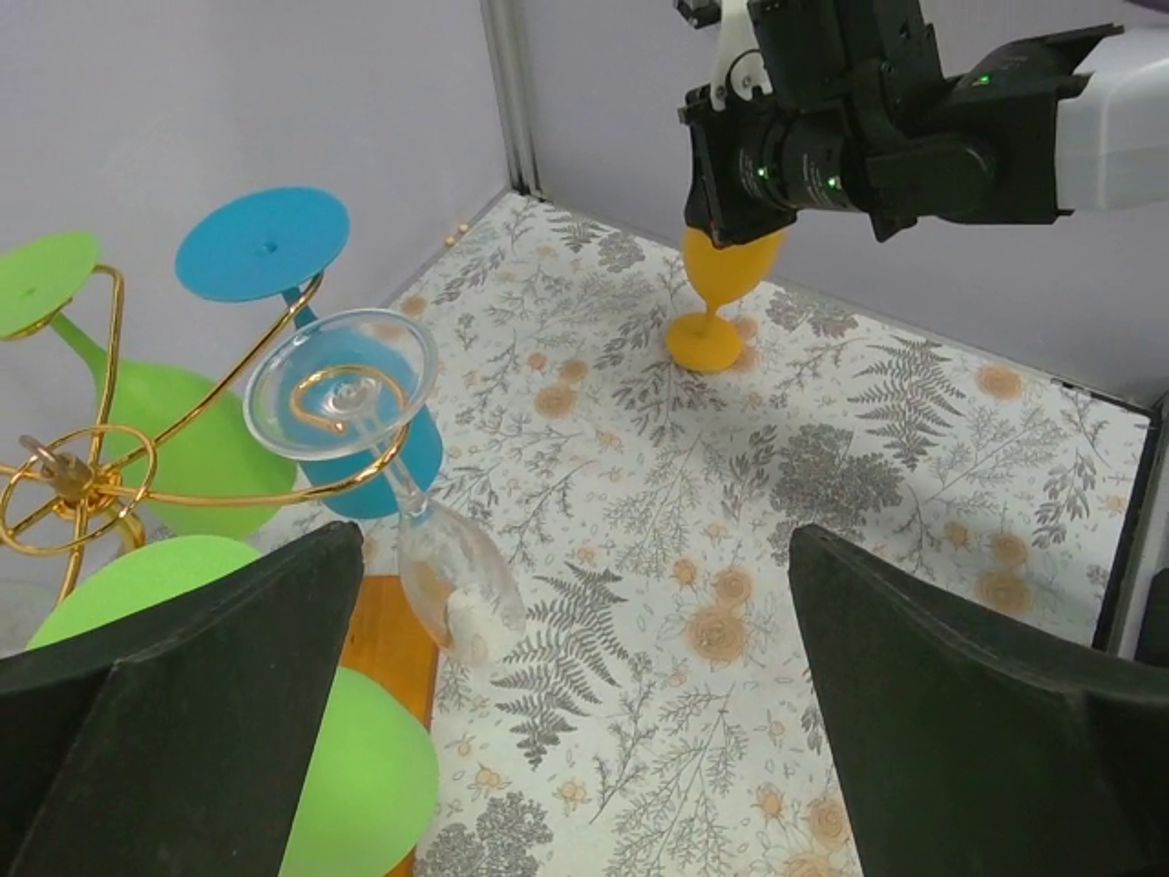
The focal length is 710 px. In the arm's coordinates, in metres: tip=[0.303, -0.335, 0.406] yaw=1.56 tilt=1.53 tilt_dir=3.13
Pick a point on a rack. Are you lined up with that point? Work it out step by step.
Rack: at (64, 474)
Spot straight below the gripper: (609, 842)
Error right in the image ≈ -0.187 m
Error up in the image ≈ 0.069 m
Image right, in the arm's axes = (cos(yaw), sin(yaw)) = (cos(1.56), sin(1.56)) = (0.011, 1.000)
Image up, in the arm's axes = (-sin(yaw), cos(yaw)) = (-1.000, 0.011)
Move = error right · image right + error up · image up = -0.187 · (0.011, 1.000) + 0.069 · (-1.000, 0.011) = (-0.071, -0.186) m
Target = tip + move = (0.303, -0.335) + (-0.071, -0.186) = (0.232, -0.521) m
Length of the move = √((-0.071)² + (-0.186)²) = 0.199 m
Lined up (within 0.02 m)? 0.199 ≥ 0.02, so no
